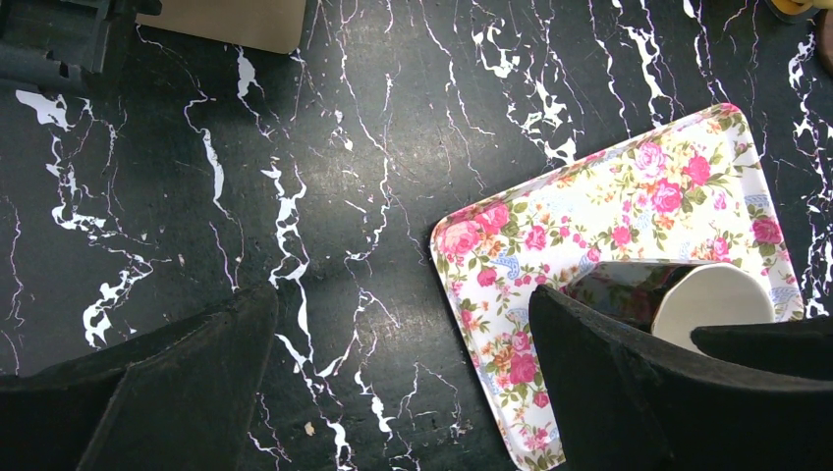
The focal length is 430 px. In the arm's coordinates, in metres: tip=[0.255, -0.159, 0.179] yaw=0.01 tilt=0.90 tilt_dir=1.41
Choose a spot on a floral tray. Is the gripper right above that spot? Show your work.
Floral tray: at (663, 198)
Going straight down, the gripper lands at: (358, 263)
Offset right in the picture ≈ 0.257 m
Offset up in the picture ≈ 0.052 m
Picture right, in the arm's axes = (cos(yaw), sin(yaw)) = (cos(0.01), sin(0.01)) = (1.000, 0.010)
Picture up, in the arm's axes = (-sin(yaw), cos(yaw)) = (-0.010, 1.000)
Move = offset right × picture right + offset up × picture up = 0.257 × (1.000, 0.010) + 0.052 × (-0.010, 1.000) = (0.256, 0.055) m
New position = tip + move = (0.255, -0.159) + (0.256, 0.055) = (0.511, -0.104) m
Length of the move = √(0.256² + 0.055²) = 0.262 m
Lined up (within 0.02 m)? 0.262 ≥ 0.02, so no
